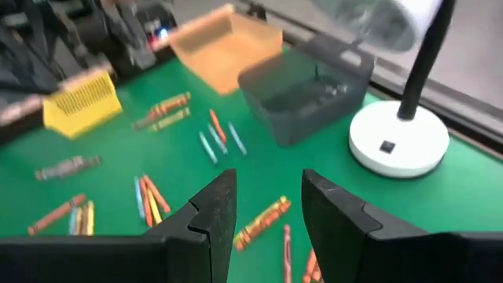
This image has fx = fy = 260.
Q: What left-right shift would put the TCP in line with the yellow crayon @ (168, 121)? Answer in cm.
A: 15.5 centimetres to the left.
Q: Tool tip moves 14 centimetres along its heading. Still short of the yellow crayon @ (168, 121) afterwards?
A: Yes.
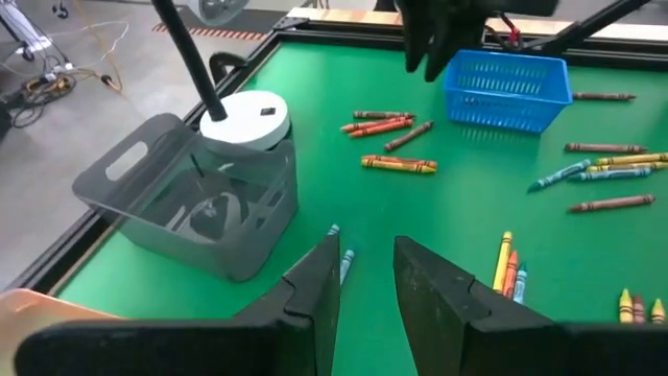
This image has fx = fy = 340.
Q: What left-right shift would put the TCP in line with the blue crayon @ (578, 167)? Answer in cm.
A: 27.4 centimetres to the right.
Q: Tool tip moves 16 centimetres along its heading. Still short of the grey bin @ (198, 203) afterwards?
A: Yes.
